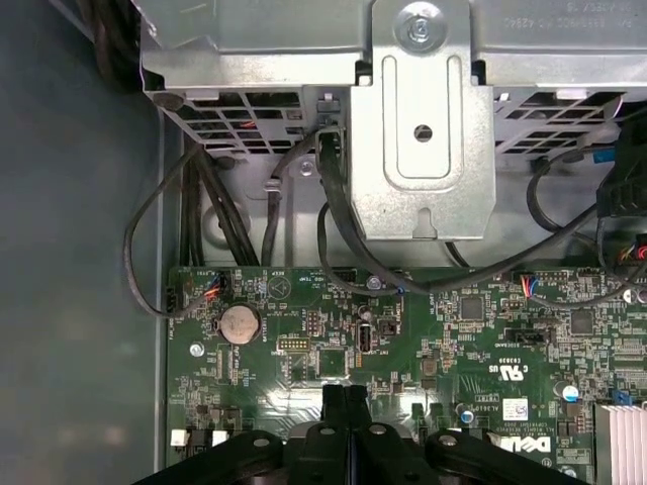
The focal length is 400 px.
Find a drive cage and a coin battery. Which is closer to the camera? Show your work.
Drive cage: pixel (420, 121), depth ≈ 13.4 cm
Coin battery: pixel (240, 323), depth ≈ 20.7 cm
Depths: 13.4 < 20.7
Closer to the camera: drive cage
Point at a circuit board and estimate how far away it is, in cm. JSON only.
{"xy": [445, 333], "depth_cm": 21.1}
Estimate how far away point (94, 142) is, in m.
0.151
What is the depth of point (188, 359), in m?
0.214
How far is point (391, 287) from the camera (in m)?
0.213
